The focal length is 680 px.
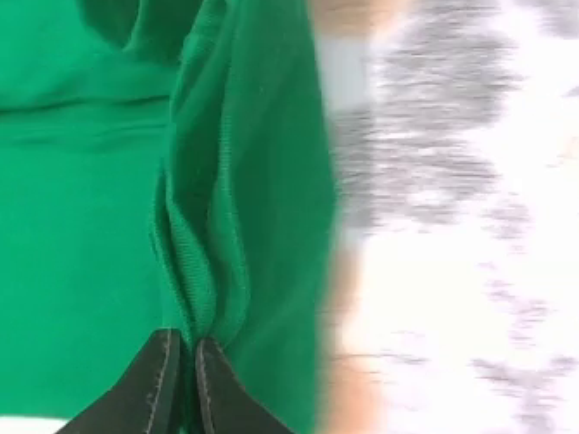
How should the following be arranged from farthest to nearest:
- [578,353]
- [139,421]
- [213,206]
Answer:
[578,353], [213,206], [139,421]

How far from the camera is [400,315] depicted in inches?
9.21

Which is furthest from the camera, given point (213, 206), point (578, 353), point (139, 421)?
point (578, 353)

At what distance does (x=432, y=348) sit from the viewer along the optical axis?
9.15 inches

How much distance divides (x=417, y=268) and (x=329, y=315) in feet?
0.109

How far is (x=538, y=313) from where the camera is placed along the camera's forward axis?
23.1cm

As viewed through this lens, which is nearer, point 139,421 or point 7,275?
point 139,421

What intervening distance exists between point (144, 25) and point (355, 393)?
14.1cm

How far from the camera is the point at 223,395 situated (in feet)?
0.336

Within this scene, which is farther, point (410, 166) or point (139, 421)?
point (410, 166)

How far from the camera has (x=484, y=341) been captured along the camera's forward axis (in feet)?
0.759

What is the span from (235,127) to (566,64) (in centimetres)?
13.6

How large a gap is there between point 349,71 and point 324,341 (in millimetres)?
93

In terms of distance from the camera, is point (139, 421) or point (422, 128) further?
point (422, 128)

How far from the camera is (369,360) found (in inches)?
9.19

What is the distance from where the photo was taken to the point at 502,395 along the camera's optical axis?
22.9 centimetres

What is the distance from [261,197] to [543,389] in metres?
0.125

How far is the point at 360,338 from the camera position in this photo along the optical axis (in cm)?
23.4

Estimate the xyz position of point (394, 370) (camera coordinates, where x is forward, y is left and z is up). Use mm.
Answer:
(232, -35, -52)

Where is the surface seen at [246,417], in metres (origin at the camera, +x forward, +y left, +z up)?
(0.093, 0.006, -0.028)

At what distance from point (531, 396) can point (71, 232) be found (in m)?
0.167

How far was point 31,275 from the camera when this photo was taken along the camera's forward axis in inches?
9.54

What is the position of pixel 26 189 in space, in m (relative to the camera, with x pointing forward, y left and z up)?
(0.244, 0.098, 0.011)
